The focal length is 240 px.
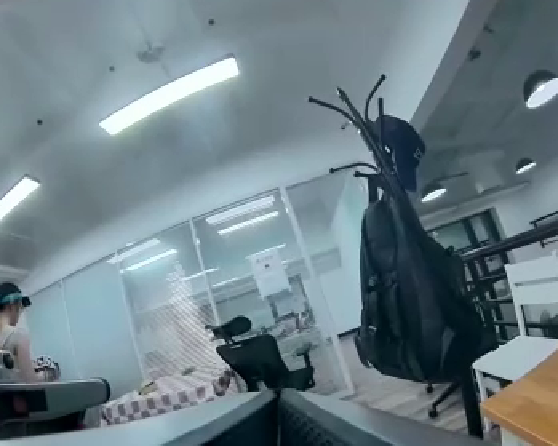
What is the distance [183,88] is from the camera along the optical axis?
178.5cm

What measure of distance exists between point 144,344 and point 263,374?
1.649 meters

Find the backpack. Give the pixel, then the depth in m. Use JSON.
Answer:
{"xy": [410, 291], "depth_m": 0.505}

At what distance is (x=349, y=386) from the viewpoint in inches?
77.95

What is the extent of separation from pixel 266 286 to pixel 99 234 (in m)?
2.404

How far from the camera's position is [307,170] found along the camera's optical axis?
9.242 ft

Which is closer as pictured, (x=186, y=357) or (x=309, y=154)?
(x=186, y=357)

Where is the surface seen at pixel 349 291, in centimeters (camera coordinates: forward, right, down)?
(279.4, 86.4, 82.0)

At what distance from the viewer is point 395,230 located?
59.3 cm

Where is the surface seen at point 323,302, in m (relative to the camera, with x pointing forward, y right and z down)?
(2.315, 0.455, 0.796)

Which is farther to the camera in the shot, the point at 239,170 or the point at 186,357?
the point at 239,170

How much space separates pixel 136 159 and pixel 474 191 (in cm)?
565.1

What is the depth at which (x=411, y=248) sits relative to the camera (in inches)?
21.31

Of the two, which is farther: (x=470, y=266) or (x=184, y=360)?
(x=184, y=360)

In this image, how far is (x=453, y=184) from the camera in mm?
4137

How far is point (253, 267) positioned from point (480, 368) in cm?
209.9

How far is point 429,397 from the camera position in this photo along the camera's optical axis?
133.9 centimetres

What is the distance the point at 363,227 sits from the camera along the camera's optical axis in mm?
670
